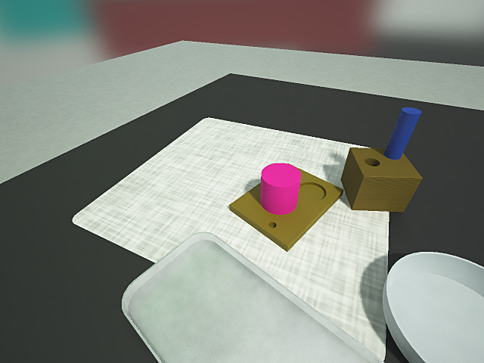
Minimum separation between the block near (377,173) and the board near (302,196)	0.6 cm
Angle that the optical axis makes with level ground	39°
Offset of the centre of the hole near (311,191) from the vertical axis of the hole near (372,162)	7.0 cm
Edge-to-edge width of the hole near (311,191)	4.0 cm
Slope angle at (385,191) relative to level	90°
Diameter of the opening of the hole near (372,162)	1.8 cm
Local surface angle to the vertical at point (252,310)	90°
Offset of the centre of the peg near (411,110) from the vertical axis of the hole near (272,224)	17.9 cm
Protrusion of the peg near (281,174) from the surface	4.7 cm
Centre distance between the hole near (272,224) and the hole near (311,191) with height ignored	8.5 cm
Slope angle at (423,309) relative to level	0°
